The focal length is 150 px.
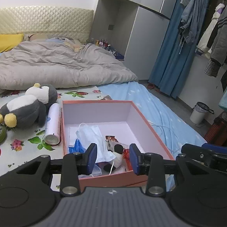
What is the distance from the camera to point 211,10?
1371mm

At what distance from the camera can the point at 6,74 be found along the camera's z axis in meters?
0.64

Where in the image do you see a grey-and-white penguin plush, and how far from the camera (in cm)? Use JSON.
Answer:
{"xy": [24, 109], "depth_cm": 45.6}

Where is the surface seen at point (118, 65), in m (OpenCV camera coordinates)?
(0.049, -0.421, 1.229)

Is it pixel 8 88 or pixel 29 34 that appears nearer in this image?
pixel 8 88

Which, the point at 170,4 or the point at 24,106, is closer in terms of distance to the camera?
the point at 24,106

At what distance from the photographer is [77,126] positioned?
61.4 cm

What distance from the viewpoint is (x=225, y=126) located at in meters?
1.29

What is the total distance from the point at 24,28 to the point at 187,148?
2084 mm

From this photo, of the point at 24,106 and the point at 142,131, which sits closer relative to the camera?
the point at 24,106

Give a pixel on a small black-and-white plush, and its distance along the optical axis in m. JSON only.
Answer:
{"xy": [117, 152], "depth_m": 0.477}

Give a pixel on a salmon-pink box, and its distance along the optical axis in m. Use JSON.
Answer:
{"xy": [96, 111], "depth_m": 0.621}

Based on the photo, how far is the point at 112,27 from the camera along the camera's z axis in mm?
2089

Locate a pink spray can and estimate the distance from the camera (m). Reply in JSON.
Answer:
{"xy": [53, 125], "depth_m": 0.516}

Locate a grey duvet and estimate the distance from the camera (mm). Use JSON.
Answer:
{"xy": [45, 68], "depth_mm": 768}

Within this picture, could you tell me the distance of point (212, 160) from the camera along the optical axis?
132 millimetres

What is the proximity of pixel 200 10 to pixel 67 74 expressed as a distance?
147.6 centimetres

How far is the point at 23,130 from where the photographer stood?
512 millimetres

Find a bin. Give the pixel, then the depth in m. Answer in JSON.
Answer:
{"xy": [201, 112], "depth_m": 1.878}

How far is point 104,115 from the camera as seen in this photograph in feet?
2.13

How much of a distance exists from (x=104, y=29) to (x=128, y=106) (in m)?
1.92

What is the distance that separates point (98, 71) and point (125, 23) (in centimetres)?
141.0

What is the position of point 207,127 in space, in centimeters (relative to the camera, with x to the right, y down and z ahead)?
(147.1, 22.5, 194.2)
